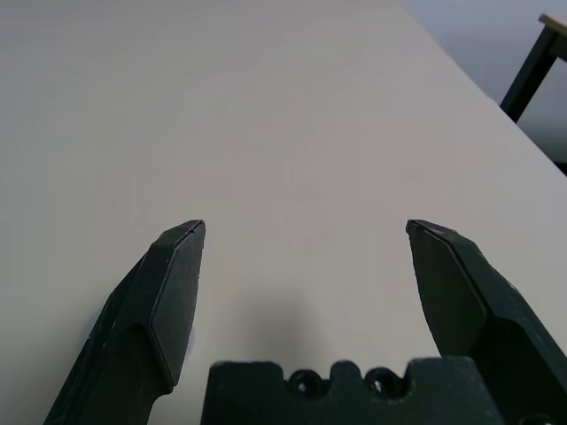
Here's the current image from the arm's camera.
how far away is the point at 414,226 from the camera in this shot The point at 414,226 sits about 11.9 centimetres away.
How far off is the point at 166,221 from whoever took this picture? 19.8 centimetres or so.
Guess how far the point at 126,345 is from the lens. That's 7.0 centimetres.
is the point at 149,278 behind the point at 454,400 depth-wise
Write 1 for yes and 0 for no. 1
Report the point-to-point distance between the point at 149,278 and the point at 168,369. That's roughly 2.2 centimetres.
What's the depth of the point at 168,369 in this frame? Close to 8.1 centimetres.
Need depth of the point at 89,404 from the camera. Depth: 5.9 centimetres.
